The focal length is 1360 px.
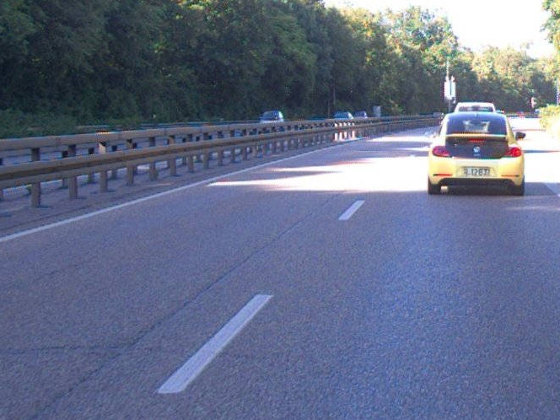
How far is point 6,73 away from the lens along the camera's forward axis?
7267 centimetres

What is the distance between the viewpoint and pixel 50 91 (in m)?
77.2

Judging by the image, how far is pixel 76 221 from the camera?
59.9 feet

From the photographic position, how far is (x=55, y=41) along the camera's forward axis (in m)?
70.9

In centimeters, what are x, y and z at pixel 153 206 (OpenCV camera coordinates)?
(-186, -6, 2082)

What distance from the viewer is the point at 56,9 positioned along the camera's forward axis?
2820 inches

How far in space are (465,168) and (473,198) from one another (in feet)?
2.08

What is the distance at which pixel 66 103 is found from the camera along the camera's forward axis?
79866 millimetres

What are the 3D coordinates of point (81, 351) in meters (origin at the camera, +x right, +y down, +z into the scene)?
(-1.20, 0.81, 8.71)

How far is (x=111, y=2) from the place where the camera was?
244 feet

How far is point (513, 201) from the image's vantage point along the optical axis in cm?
2246

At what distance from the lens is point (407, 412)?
6.92 meters

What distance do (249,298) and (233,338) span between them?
189 cm

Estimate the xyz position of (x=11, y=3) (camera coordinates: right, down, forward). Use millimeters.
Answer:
(-11922, -8841, 63042)
